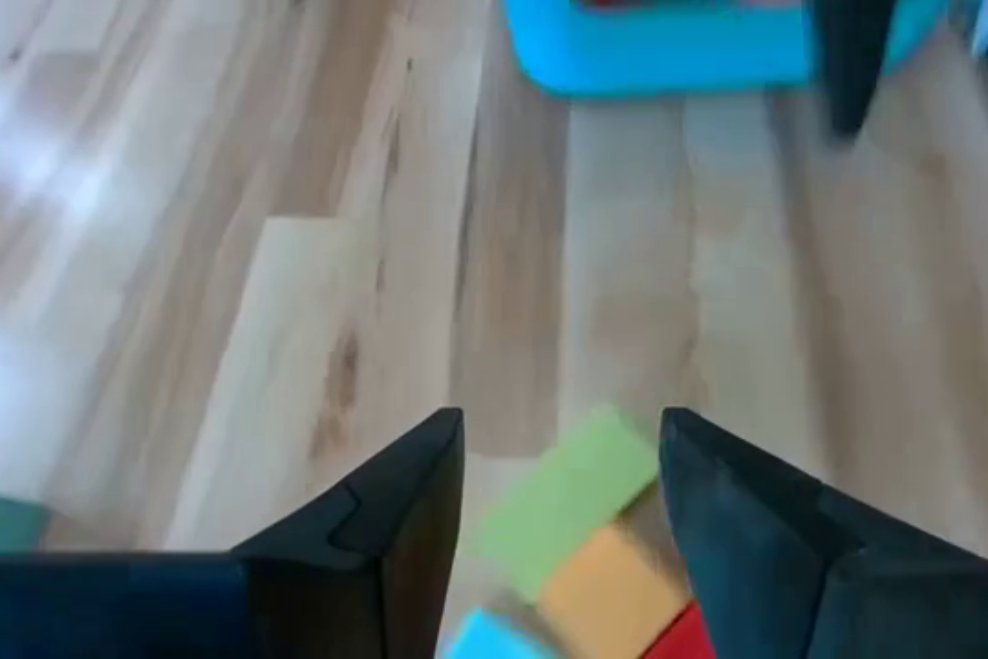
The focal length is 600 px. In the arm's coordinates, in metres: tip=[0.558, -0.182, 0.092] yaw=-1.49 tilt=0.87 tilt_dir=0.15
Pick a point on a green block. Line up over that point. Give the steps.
Green block: pixel (593, 473)
Spot straight below the gripper: (571, 527)
Error right in the image: about 0.007 m
Error up in the image: about 0.016 m
Image right, in the arm's axes = (cos(yaw), sin(yaw)) = (cos(-1.49), sin(-1.49)) = (0.081, -0.997)
Image up, in the arm's axes = (-sin(yaw), cos(yaw)) = (0.997, 0.081)
Move = error right * image right + error up * image up = 0.007 * (0.081, -0.997) + 0.016 * (0.997, 0.081) = (0.017, -0.006) m
Target = tip + move = (0.558, -0.182) + (0.017, -0.006) = (0.575, -0.188) m
Length of the move = sqrt(0.017^2 + (-0.006)^2) = 0.018 m
Already lined up (within 0.02 m)? 0.018 < 0.02, so yes
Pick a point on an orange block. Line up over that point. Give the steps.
Orange block: pixel (610, 604)
Spot straight below the gripper: (571, 527)
Error right in the image: about 0.009 m
Error up in the image: about -0.024 m
Image right, in the arm's axes = (cos(yaw), sin(yaw)) = (cos(-1.49), sin(-1.49)) = (0.081, -0.997)
Image up, in the arm's axes = (-sin(yaw), cos(yaw)) = (0.997, 0.081)
Move = error right * image right + error up * image up = 0.009 * (0.081, -0.997) + (-0.024) * (0.997, 0.081) = (-0.023, -0.011) m
Target = tip + move = (0.558, -0.182) + (-0.023, -0.011) = (0.535, -0.193) m
Length of the move = sqrt((-0.023)^2 + (-0.011)^2) = 0.025 m
Already lined up (within 0.02 m)? 0.025 >= 0.02, so no
